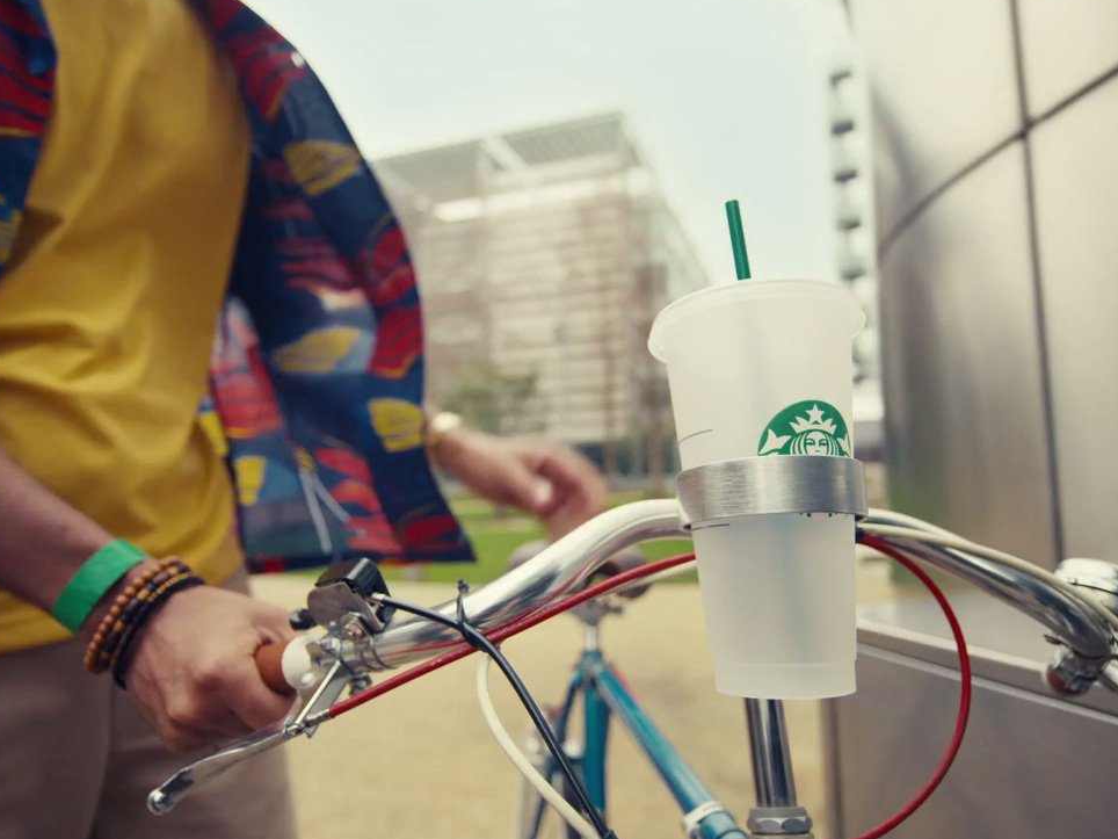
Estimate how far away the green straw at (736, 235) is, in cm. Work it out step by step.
Opposite edges: (731, 199), (744, 280)
Actual span ≈ 4.8 cm
Span in pixels = sqrt((744 - 731)^2 + (280 - 199)^2) = 82 px
Focal length ≈ 820 px
Distance = focal length * actual span / span in pixels = 820 * 4.8 / 82 = 48.0 cm
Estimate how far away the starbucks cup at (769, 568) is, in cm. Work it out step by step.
Opposite edges: (756, 280), (749, 698)
Actual span ≈ 22.0 cm
Span in pixels = sqrt((756 - 749)^2 + (698 - 280)^2) = 418 px
Distance = focal length * actual span / span in pixels = 820 * 22.0 / 418 = 43.2 cm
